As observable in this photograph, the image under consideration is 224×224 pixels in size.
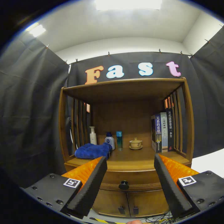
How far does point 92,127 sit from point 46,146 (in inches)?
27.27

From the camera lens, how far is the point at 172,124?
0.477 metres

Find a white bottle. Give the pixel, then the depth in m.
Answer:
(92, 135), 0.668 m

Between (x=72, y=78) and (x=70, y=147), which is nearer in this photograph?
(x=70, y=147)

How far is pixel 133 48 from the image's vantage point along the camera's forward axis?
1.518 metres

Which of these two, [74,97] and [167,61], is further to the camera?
[167,61]

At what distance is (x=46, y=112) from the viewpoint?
3.319 ft

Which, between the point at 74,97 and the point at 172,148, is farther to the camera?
the point at 74,97

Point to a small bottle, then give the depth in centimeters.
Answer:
(110, 140), 64.2 centimeters

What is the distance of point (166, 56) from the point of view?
4.130 feet

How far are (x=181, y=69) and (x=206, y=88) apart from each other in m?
0.499

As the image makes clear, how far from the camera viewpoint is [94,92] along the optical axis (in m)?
0.508

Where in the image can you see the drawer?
[130, 181]

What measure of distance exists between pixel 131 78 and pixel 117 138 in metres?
1.005

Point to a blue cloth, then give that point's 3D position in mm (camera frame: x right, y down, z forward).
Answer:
[92, 151], at (-99, 213, 456)

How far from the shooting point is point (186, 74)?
3.599ft

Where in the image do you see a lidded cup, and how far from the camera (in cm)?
(135, 143), 59.6 cm

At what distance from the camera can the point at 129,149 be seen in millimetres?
626

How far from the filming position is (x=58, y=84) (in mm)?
1307

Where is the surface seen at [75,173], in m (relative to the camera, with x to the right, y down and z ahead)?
(-0.047, 0.079, 0.091)

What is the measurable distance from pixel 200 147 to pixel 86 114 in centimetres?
135.4

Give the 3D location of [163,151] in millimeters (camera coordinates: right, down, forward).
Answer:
(276, 251, 470)

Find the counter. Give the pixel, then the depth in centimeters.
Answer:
(131, 159), 44.1 centimeters
